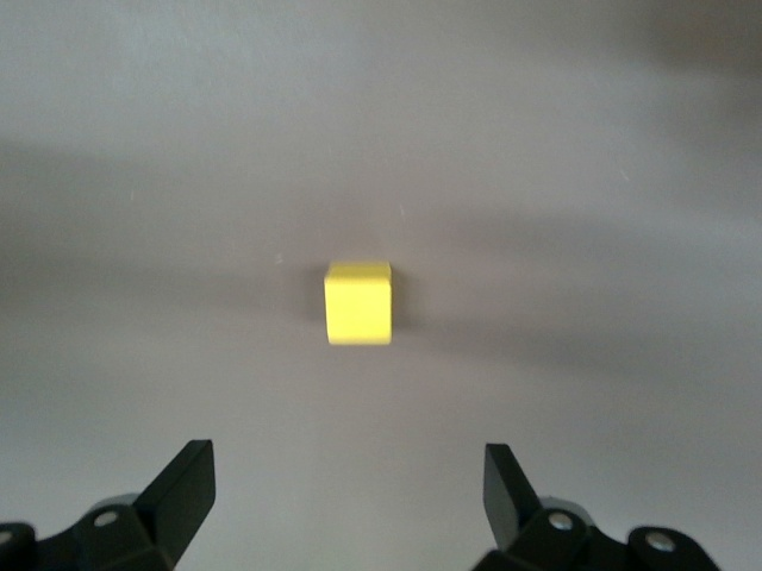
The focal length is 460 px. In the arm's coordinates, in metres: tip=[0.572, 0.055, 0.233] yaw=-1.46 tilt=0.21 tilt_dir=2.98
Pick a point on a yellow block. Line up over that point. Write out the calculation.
Yellow block: at (358, 288)
Spot straight below the gripper: (381, 286)
Offset right in the picture ≈ -0.017 m
Offset up in the picture ≈ -0.001 m
Picture right, in the arm's axes = (cos(yaw), sin(yaw)) = (cos(-1.46), sin(-1.46)) = (0.111, -0.994)
Picture up, in the arm's axes = (-sin(yaw), cos(yaw)) = (0.994, 0.111)
Move = offset right × picture right + offset up × picture up = -0.017 × (0.111, -0.994) + (-0.001) × (0.994, 0.111) = (-0.003, 0.017) m
New position = tip + move = (0.572, 0.055) + (-0.003, 0.017) = (0.569, 0.072) m
Distance to move = √((-0.003)² + 0.017²) = 0.017 m
Already lined up (within 0.02 m)? 0.017 < 0.02, so yes
